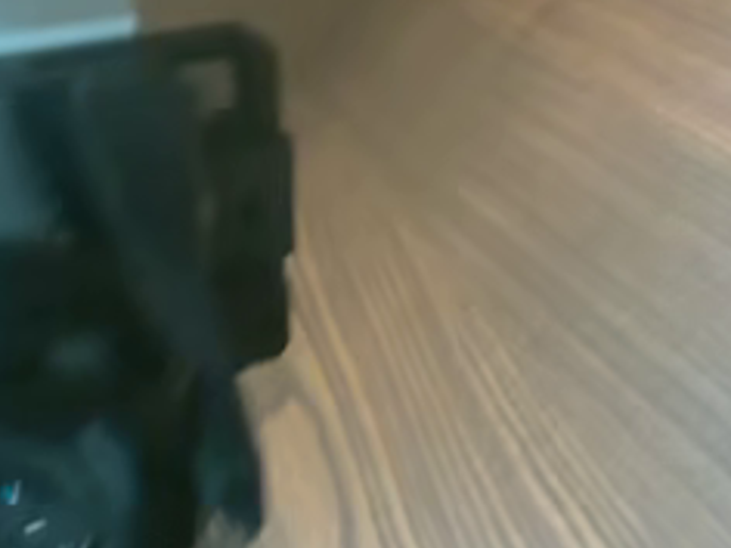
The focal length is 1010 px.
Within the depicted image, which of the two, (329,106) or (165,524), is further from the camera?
(329,106)

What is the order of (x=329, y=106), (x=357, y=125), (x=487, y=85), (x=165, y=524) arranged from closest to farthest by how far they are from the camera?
(x=165, y=524), (x=487, y=85), (x=357, y=125), (x=329, y=106)

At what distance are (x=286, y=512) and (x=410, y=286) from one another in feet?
0.45

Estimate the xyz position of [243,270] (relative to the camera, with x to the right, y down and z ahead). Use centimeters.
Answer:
(-2.5, -0.1, 20.3)

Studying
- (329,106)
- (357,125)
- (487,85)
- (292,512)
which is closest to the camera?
(292,512)

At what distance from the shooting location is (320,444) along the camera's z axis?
0.54 metres

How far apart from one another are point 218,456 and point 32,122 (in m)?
0.07

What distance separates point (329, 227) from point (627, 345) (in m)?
0.27

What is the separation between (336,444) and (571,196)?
0.17 m

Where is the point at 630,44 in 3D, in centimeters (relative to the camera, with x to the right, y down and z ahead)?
(13.1, -11.5, 52.0)

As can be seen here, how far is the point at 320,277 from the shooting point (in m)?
0.63

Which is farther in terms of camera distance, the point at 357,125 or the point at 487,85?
the point at 357,125

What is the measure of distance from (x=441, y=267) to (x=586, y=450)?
158 millimetres

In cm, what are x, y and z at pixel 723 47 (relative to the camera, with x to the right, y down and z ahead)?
(15.8, -10.2, 47.0)

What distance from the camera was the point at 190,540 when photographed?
12.3 cm

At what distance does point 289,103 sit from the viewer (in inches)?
31.37

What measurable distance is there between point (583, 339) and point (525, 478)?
64 millimetres

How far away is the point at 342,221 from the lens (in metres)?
0.64

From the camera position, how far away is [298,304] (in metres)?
0.63

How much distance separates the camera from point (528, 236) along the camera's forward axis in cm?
50.0

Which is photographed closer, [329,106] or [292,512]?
[292,512]

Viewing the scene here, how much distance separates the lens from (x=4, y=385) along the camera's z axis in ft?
0.47

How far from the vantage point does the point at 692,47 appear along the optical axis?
19.11 inches
